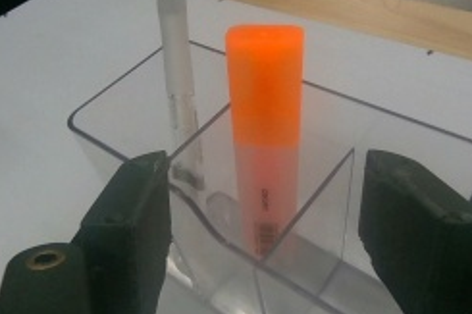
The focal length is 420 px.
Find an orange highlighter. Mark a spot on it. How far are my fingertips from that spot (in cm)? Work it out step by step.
Where the fingertips would meet: at (269, 211), depth ≈ 11.2 cm
Orange highlighter: at (262, 47), depth ≈ 12.6 cm
Ahead = object depth − fingertip depth = 12.6 − 11.2 = 1.4 cm
Right of the fingertips ≈ -0.1 cm
Down from the fingertips ≈ -4.9 cm
Distance = √(ahead² + right² + down²) = √(1.4² + (-0.1)² + (-4.9)²) = 5.1 cm
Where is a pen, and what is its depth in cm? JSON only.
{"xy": [187, 166], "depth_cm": 14.7}
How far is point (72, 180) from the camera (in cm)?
27.4
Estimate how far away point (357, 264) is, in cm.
20.7
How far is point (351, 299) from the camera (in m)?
0.20
